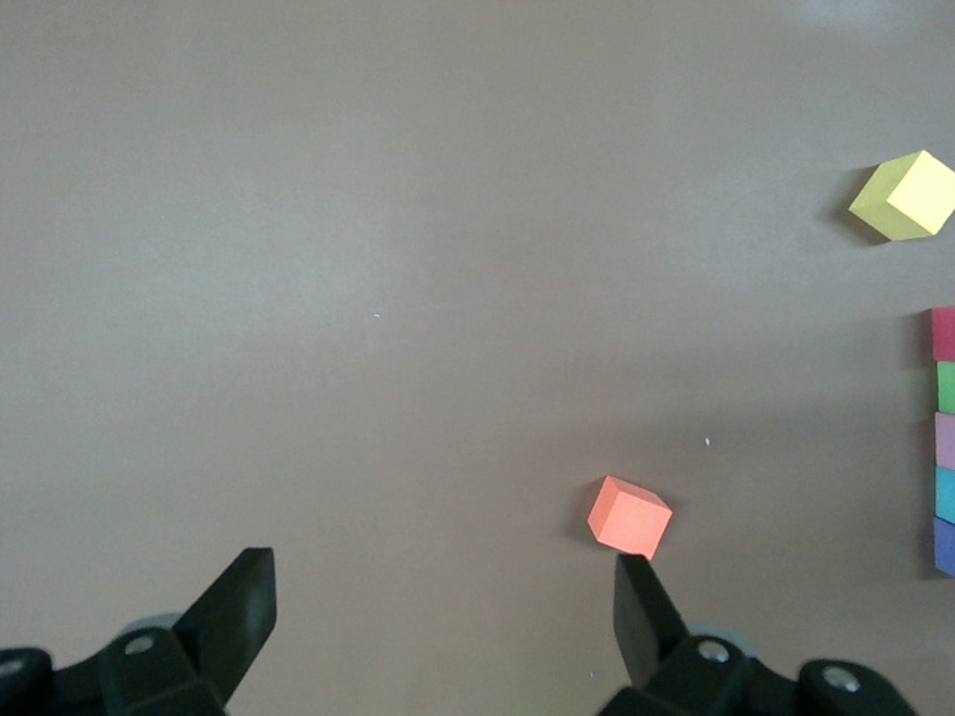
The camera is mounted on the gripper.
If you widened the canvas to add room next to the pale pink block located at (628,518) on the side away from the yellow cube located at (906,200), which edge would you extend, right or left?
left
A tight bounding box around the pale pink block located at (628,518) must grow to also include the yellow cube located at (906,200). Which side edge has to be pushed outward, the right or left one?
right
